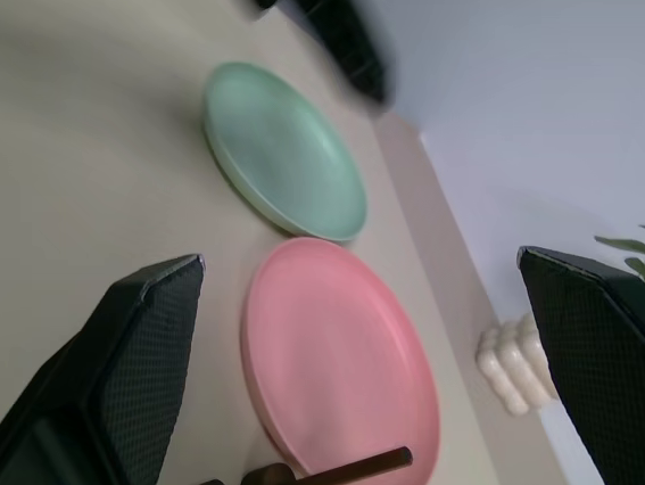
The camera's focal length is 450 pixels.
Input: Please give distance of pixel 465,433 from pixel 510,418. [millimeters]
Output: Straight-line distance, pixel 465,433 to pixel 510,418: 132 millimeters.
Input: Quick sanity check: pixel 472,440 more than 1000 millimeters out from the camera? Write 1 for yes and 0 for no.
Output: 0
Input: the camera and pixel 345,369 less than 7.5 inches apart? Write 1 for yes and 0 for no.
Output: 0
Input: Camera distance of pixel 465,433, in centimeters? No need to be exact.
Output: Looking through the camera, pixel 465,433 is about 41 centimeters away.
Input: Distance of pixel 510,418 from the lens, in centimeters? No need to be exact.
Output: The estimated depth of pixel 510,418 from the camera is 51 centimeters.
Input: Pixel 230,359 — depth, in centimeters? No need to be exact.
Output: The range from the camera to pixel 230,359 is 25 centimeters.
